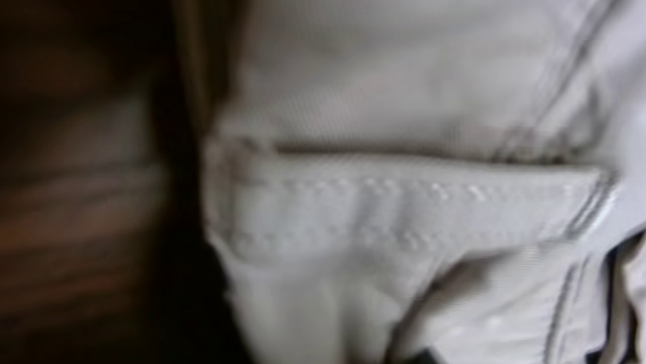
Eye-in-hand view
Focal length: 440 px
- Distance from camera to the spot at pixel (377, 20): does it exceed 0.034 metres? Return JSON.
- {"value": true}
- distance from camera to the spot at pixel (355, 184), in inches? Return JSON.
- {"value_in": 3.2}
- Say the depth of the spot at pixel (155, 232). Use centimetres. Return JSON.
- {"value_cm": 7.8}
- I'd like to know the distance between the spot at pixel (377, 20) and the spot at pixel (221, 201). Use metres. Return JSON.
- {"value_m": 0.044}
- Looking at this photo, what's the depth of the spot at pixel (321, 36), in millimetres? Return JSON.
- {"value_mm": 78}
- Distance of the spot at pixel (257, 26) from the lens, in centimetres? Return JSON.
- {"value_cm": 7.4}
